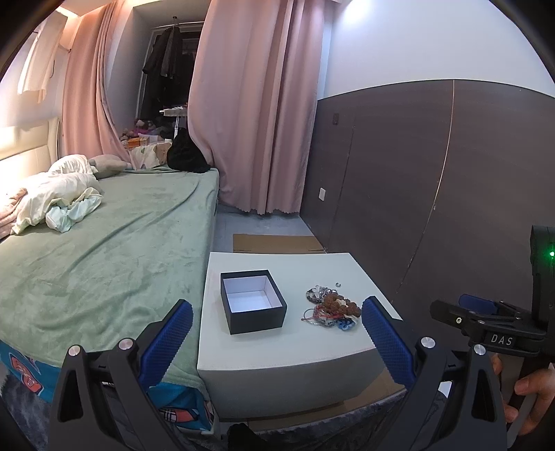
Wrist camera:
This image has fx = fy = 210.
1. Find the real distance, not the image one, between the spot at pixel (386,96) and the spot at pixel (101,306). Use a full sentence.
The Euclidean distance from the spot at pixel (386,96) to the spot at pixel (101,306) measures 1426 millimetres.
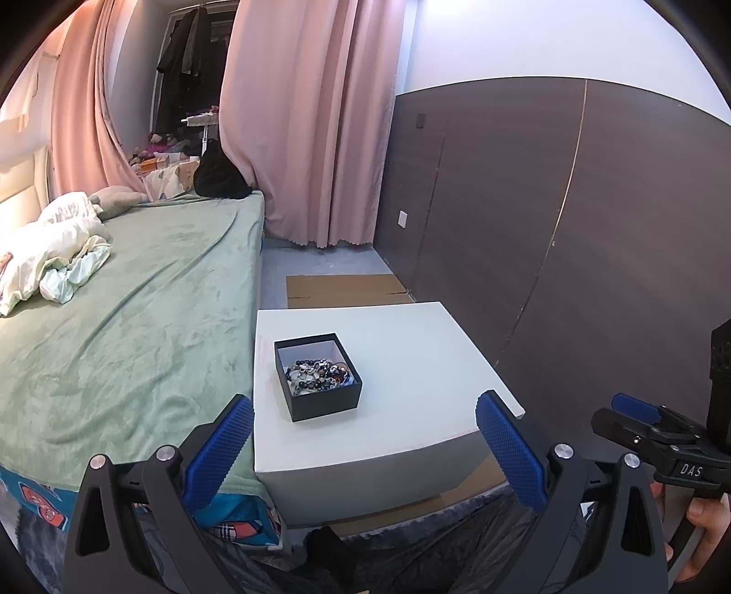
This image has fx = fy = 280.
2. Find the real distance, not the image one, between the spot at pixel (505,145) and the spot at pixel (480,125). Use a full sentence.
The Euclidean distance from the spot at pixel (505,145) to the spot at pixel (480,125) measures 190 millimetres.
